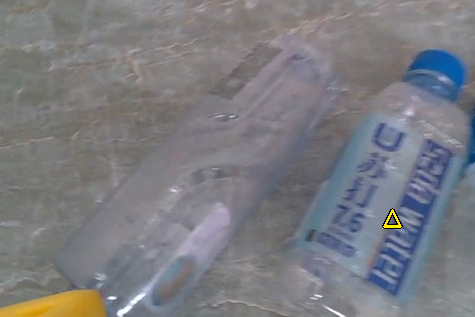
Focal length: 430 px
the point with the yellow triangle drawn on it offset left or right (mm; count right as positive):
43
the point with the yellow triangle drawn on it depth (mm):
188
